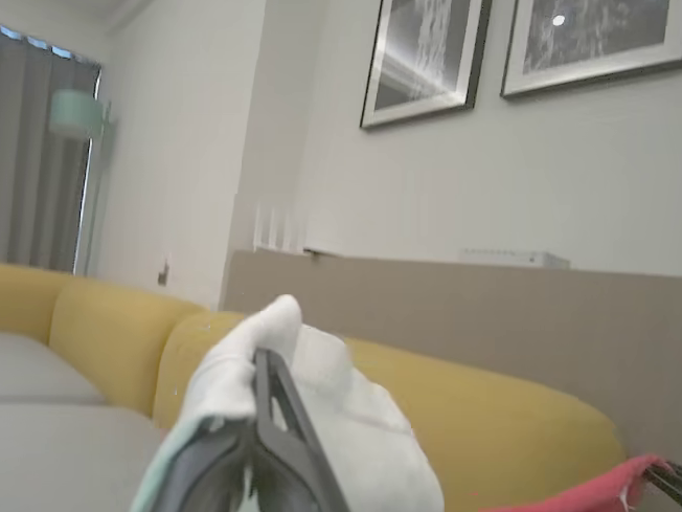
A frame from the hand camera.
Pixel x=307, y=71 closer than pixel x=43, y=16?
Yes
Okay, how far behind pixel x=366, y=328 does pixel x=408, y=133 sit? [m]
0.39 metres
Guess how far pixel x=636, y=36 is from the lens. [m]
1.28 metres
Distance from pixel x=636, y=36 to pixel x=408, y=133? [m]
0.61 metres
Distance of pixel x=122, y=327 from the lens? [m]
1.64 metres
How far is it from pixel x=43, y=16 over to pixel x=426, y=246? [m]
2.92 metres
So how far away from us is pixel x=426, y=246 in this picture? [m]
1.57 metres
